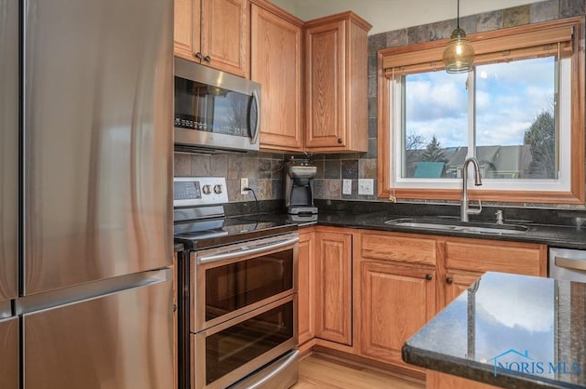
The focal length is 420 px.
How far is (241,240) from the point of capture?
1964mm

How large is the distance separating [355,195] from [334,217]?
401 millimetres

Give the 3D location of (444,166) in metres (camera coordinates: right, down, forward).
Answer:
(1.05, -0.20, 2.89)

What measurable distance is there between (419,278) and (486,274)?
121 cm

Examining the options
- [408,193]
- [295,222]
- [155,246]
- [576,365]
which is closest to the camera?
[576,365]

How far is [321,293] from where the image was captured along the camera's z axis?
261 centimetres

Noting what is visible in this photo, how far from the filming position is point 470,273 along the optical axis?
2149 millimetres

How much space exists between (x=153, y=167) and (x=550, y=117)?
2.34 metres

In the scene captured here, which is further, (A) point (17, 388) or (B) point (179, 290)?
(B) point (179, 290)

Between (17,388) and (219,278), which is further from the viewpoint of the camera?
(219,278)

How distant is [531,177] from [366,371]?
1565mm

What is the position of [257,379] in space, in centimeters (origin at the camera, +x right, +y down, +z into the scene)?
(-18, 90, 205)

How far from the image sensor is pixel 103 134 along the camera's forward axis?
1278 millimetres

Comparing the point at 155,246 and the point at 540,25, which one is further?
the point at 540,25

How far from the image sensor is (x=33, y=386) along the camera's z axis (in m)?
1.15

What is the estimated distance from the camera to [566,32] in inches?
94.0

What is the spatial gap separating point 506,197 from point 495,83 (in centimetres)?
75

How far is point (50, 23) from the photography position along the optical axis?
3.78 ft

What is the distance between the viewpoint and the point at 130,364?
1.40 meters

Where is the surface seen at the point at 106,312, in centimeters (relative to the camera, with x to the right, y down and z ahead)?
(-59, 37, 132)

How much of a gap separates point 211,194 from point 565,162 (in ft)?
6.88

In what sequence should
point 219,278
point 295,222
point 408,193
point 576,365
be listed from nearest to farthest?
point 576,365 < point 219,278 < point 295,222 < point 408,193

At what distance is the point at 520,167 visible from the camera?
2627mm
